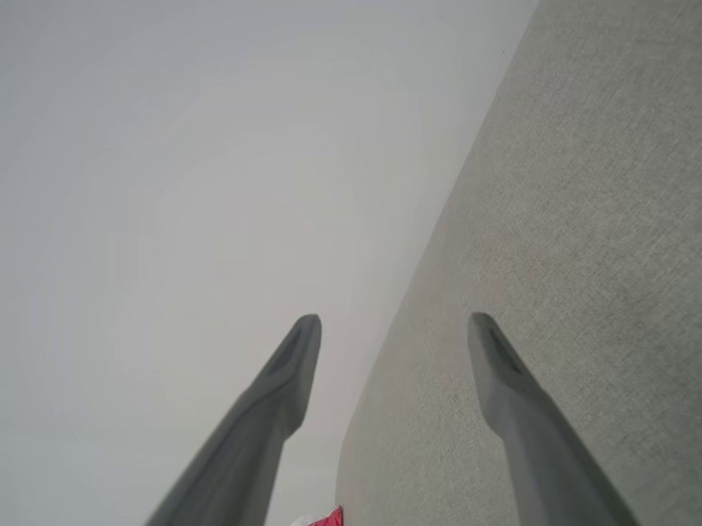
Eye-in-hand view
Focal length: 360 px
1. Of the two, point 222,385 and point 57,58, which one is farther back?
Of the two, point 222,385 and point 57,58, the farther is point 222,385.
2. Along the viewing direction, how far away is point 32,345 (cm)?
The depth of point 32,345 is 74.9 cm.
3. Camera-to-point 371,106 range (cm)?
From the viewpoint of this photo, point 371,106 is 52.3 cm away.
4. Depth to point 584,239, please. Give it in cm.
As far as I can tell, point 584,239 is 17.0 cm from the camera.
